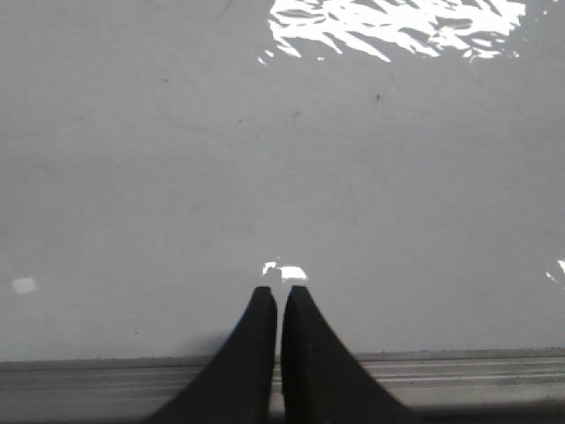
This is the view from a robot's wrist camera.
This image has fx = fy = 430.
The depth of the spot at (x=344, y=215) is 0.165m.
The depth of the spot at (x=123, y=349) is 0.153m.
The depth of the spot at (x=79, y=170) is 0.158m.
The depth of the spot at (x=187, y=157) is 0.162m.
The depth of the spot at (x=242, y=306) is 0.158m.
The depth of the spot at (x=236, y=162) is 0.163m.
